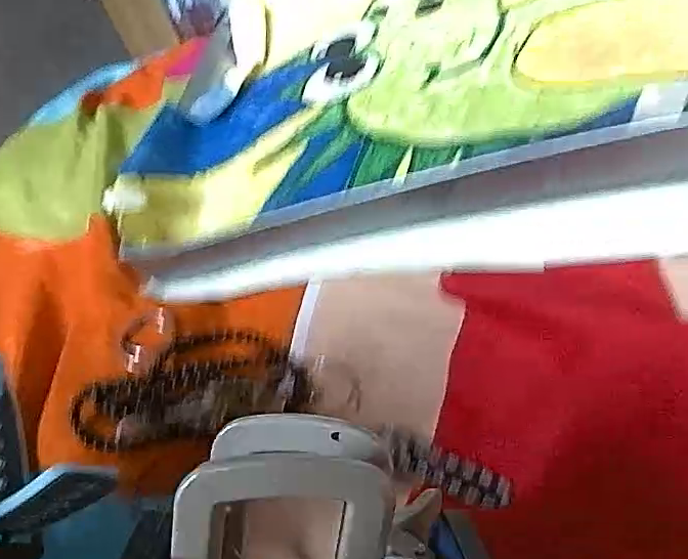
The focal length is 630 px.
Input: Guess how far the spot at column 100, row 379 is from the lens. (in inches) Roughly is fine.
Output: Its depth is about 11 in.
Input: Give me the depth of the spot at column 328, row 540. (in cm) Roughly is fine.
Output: Approximately 10 cm.
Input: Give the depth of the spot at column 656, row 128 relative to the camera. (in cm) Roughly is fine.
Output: Somewhere near 20 cm.
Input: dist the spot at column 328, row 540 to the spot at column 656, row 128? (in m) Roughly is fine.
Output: It comes to 0.18 m.
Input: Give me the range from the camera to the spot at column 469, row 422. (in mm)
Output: 232 mm.
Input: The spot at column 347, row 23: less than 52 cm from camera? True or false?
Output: True
